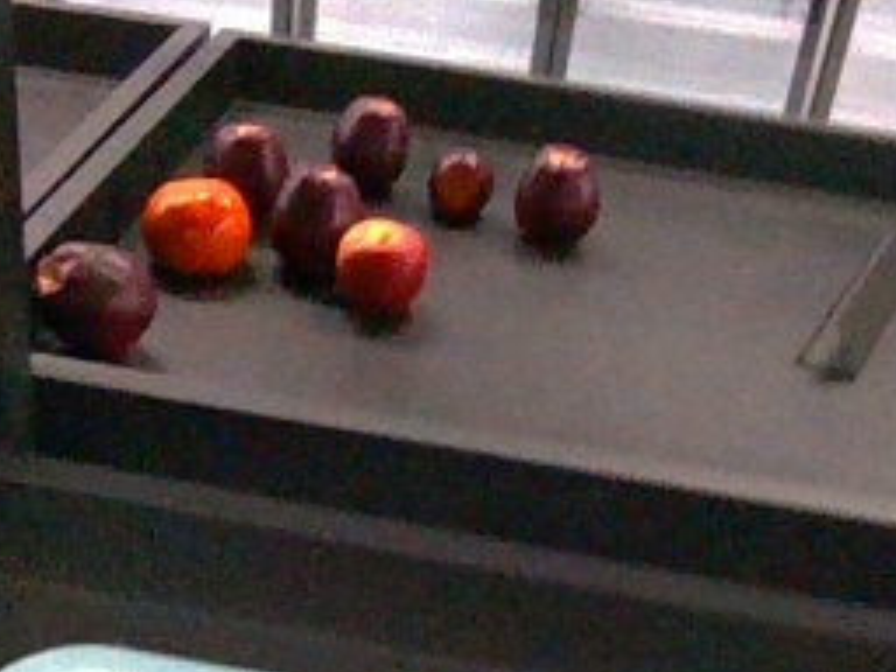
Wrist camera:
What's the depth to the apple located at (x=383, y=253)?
1090 millimeters
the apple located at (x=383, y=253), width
71 millimeters
